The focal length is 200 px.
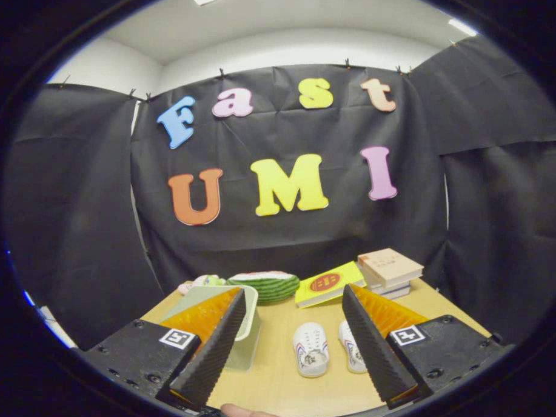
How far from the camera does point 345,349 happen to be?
0.343 meters

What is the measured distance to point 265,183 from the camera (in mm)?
960

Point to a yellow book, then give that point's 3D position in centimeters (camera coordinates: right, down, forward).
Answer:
(328,283), at (18.7, 32.6, 66.5)

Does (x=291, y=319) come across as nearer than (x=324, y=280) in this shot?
Yes

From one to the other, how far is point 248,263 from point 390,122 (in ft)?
3.902

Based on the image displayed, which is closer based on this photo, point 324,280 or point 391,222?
point 324,280

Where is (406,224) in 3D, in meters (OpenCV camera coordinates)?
(0.685, 0.099, 0.879)

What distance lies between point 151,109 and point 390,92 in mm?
1624

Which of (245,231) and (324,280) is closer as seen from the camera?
(324,280)

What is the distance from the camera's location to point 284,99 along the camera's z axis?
0.946m

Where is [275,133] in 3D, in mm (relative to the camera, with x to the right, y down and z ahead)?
(-18, -456, 960)

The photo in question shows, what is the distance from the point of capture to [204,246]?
0.978 m

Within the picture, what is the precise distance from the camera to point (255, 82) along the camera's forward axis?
961 mm

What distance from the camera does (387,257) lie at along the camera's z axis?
696 mm

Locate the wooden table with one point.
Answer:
[273,382]

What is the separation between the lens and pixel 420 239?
861 millimetres

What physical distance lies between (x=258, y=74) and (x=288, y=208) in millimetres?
1001

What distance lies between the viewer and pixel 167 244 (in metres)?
0.995

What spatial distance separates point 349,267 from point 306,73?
4.183ft
